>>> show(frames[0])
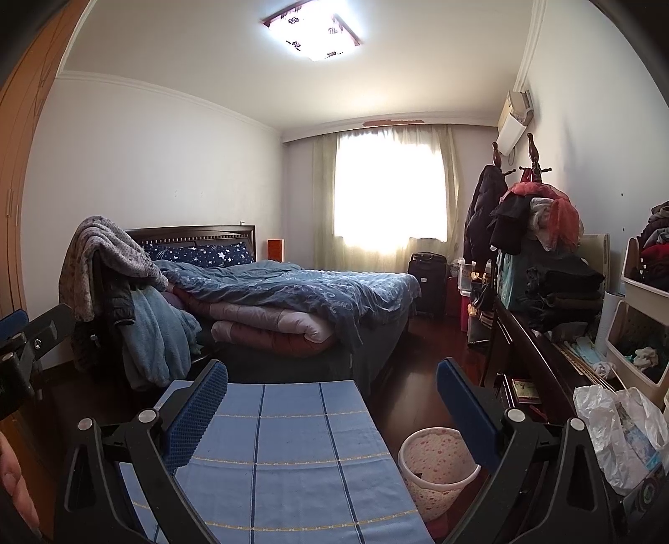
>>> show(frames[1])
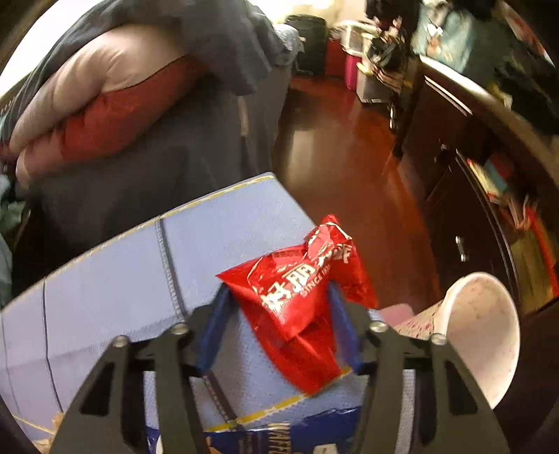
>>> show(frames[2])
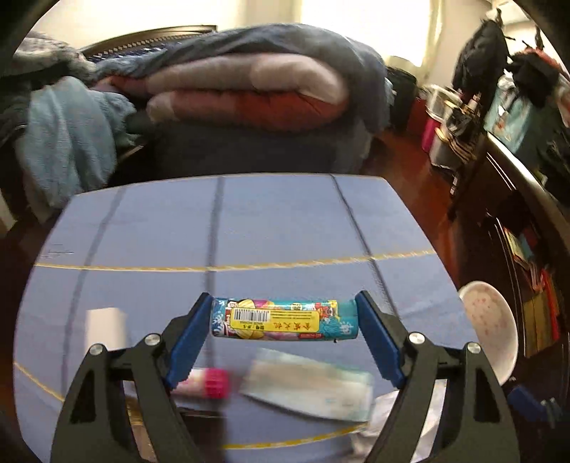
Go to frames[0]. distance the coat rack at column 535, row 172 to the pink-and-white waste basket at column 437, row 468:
1.81 m.
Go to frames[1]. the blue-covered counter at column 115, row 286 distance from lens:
0.13 m.
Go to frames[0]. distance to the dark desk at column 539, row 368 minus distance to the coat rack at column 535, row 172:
-0.64 m.
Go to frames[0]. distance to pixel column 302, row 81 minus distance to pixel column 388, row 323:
0.58 m.
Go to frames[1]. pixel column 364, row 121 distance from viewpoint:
1.31 m.
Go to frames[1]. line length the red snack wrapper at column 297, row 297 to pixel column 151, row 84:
0.22 m.
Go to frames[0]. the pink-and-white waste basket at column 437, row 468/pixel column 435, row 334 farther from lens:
Pixel column 435, row 334.
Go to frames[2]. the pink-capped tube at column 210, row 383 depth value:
0.12 m.
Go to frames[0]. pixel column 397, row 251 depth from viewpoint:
3.25 m.
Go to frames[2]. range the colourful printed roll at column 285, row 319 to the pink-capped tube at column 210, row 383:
0.08 m.
